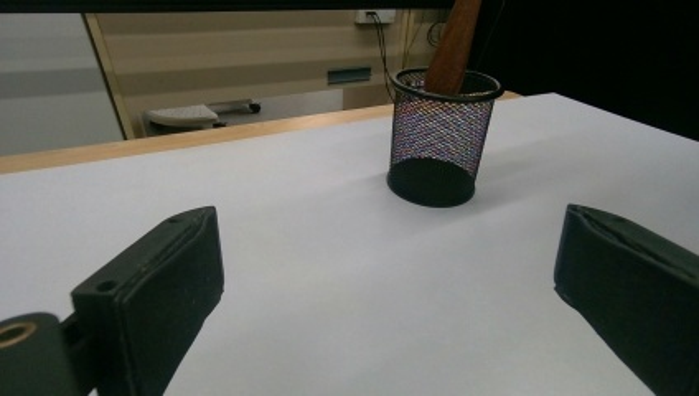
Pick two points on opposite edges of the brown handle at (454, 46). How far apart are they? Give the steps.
Physical size ≈ 2.4 cm
Opposite edges: (440, 42), (468, 50)
Apparent size = sqrt((468 - 440)^2 + (50 - 42)^2) = 29 px
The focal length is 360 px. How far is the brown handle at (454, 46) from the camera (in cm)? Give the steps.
Distance = focal length * physical size / apparent size = 360 * 2.4 / 29 = 29.8 cm
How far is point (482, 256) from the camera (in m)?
0.26
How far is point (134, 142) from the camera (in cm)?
44.3
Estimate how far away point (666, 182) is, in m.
0.36
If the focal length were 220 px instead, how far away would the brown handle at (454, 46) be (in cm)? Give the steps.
Distance = focal length * physical size / apparent size = 220 * 2.4 / 29 = 18.2 cm
